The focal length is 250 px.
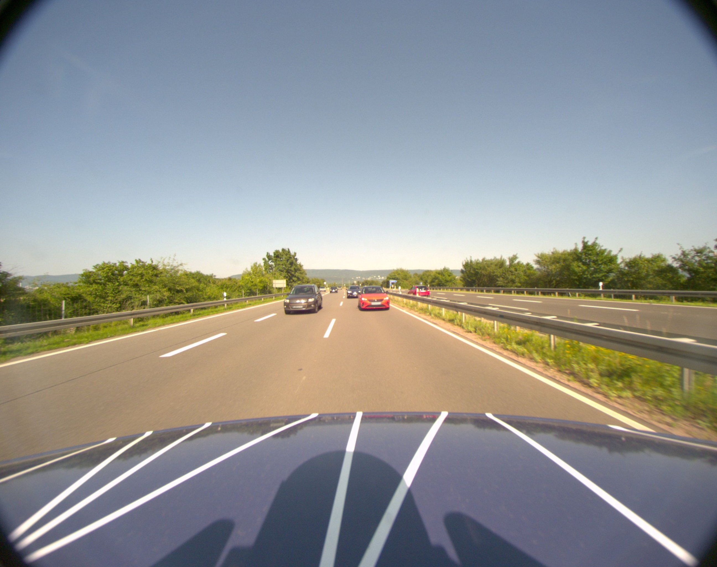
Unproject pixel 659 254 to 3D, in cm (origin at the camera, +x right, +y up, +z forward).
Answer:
(2354, 246, 1975)

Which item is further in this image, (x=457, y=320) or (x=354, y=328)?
(x=457, y=320)

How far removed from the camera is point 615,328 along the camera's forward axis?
9.12 metres

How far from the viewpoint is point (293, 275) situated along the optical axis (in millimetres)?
51731

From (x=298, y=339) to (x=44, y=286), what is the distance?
11.9 metres

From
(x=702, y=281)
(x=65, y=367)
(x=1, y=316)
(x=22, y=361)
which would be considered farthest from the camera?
(x=702, y=281)

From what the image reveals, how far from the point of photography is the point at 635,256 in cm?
2126

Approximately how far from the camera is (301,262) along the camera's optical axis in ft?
171

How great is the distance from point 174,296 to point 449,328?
52.9ft

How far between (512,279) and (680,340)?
30.4 m

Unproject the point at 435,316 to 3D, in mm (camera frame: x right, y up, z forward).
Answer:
(3552, -1393, 11876)

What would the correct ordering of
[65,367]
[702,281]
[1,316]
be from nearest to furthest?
[65,367] → [1,316] → [702,281]

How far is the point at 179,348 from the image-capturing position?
7455 mm

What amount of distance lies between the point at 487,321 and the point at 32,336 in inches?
503

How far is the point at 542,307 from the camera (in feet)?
53.0

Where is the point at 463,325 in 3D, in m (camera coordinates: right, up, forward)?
(3.67, -1.38, 8.91)

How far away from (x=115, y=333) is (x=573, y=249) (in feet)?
118

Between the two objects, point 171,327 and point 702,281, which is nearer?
point 171,327

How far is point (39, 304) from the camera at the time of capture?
1005 centimetres

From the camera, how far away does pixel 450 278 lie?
2405 inches

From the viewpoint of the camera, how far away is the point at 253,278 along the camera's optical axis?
32.2 m

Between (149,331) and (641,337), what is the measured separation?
58.9 ft
